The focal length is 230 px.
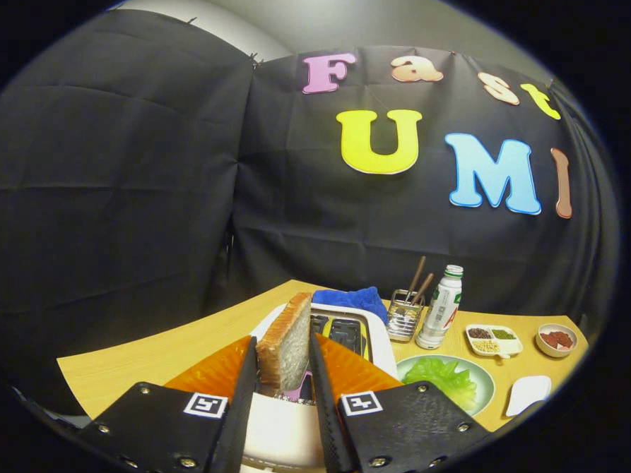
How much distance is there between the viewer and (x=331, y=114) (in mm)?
816

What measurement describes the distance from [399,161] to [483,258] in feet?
1.521

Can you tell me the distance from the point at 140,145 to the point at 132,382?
77.6 centimetres

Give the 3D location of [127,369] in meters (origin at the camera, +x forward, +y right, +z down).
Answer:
(0.210, -0.287, 0.241)

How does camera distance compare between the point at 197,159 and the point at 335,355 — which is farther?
the point at 197,159

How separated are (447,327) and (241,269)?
0.861 meters

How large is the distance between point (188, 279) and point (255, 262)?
0.975 ft

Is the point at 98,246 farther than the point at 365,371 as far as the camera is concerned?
Yes

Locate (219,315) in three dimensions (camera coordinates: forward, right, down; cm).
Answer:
(47.9, -22.1, 21.2)

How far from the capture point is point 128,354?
0.823 ft

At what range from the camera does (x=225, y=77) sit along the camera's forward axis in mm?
793

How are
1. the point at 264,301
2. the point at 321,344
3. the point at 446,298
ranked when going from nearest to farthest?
the point at 321,344, the point at 446,298, the point at 264,301

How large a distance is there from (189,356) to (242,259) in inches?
27.74

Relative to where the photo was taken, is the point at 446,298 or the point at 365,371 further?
the point at 446,298

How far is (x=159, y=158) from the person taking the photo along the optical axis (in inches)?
24.96

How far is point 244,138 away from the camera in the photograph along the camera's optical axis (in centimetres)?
97.3

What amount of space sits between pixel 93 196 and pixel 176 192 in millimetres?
325

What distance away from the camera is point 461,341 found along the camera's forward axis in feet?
1.360

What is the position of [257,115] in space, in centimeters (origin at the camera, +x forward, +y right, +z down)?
(94.6, -25.5, -67.4)

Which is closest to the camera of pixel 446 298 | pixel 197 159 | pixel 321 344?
pixel 321 344

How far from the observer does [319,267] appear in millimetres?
845

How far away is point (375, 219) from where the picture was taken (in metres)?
0.763

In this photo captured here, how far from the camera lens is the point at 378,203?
75.7 centimetres
